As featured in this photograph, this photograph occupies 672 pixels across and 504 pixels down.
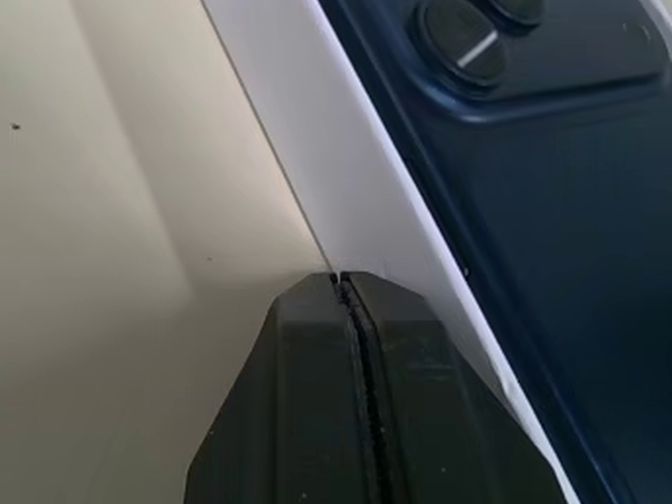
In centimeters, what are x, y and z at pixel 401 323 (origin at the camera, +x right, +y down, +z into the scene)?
(0.7, 0.7, 8.0)

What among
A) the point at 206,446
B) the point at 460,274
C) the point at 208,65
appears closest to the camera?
the point at 206,446

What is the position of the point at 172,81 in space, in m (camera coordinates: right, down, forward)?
(-0.025, -0.026, 0.115)

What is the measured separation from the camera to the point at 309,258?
111 millimetres

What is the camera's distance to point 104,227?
98 mm

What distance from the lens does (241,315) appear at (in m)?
0.10

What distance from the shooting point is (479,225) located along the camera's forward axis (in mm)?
101

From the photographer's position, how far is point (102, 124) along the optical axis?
0.345 ft

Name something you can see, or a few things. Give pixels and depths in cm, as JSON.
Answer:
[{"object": "shallow white rectangular tray", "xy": [309, 141], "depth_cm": 10.8}]

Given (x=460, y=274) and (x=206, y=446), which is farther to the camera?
(x=460, y=274)

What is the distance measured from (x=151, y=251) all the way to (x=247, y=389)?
36 mm

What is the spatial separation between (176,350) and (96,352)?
0.01 meters

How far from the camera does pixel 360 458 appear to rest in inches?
2.43

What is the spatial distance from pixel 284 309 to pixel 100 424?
0.084 ft

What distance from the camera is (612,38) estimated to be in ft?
0.47

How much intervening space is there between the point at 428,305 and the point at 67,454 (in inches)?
1.78

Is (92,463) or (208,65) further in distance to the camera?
(208,65)

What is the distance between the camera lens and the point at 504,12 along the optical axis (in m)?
0.12
